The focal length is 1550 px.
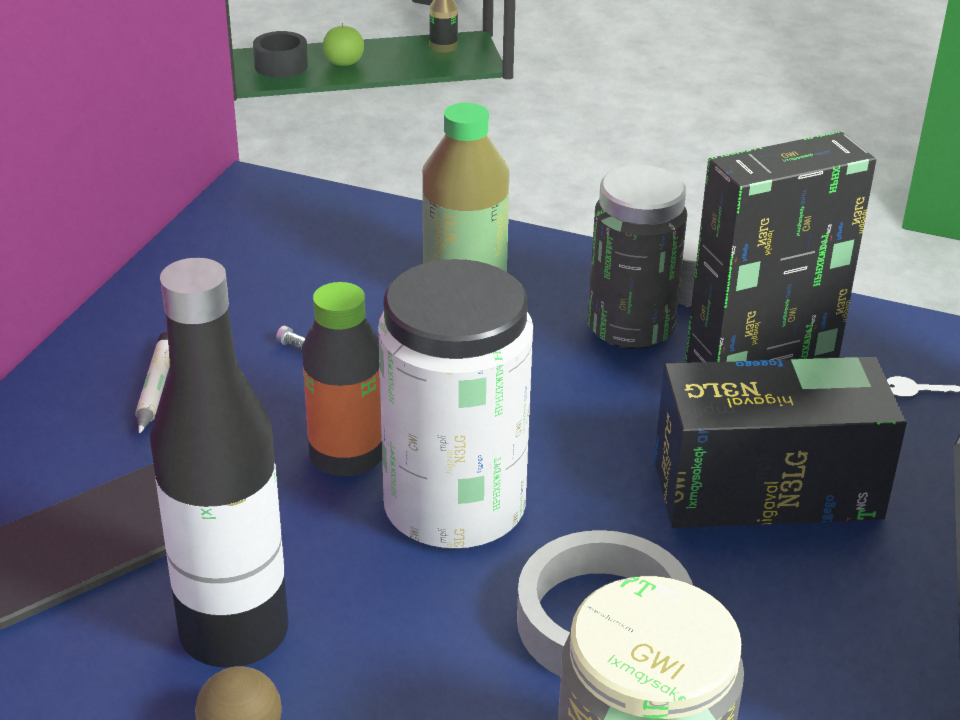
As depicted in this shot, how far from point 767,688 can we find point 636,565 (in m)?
0.103

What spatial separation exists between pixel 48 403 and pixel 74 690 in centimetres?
25.2

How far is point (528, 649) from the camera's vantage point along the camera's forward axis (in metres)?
0.839

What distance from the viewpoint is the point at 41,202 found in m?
1.031

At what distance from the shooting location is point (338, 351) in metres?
0.904

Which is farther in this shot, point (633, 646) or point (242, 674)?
point (242, 674)

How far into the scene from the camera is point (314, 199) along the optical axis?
122.2cm

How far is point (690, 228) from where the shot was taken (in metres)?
2.488

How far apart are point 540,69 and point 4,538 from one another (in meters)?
2.187

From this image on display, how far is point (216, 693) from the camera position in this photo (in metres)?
0.761

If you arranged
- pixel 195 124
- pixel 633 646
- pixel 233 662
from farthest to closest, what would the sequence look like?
1. pixel 195 124
2. pixel 233 662
3. pixel 633 646

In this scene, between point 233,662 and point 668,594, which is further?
point 233,662

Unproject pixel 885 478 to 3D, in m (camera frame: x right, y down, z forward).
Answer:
(0.238, 0.069, 0.909)

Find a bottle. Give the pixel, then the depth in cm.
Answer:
[466, 192], 103.6 cm

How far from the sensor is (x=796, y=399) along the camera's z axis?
0.899 meters

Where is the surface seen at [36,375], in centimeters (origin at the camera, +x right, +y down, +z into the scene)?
(-29.6, 1.0, 103.3)

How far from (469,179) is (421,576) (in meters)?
0.288

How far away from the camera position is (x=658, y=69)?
9.680 ft
